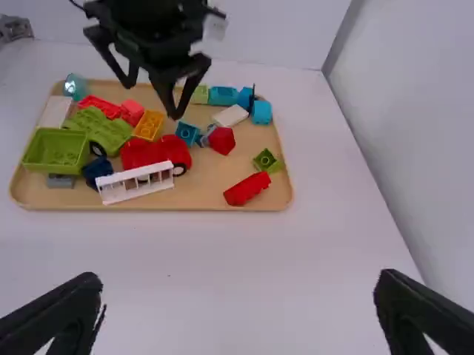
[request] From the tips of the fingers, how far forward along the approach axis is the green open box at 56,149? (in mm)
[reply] About 302 millimetres.
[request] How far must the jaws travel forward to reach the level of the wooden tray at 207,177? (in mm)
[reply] About 326 millimetres.
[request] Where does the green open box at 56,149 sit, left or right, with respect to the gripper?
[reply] Left.
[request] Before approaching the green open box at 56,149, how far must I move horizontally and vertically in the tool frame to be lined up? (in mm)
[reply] 250 millimetres to the left; 60 millimetres down.
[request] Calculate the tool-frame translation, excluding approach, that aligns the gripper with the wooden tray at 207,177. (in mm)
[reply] 48 millimetres to the left; 114 millimetres down.
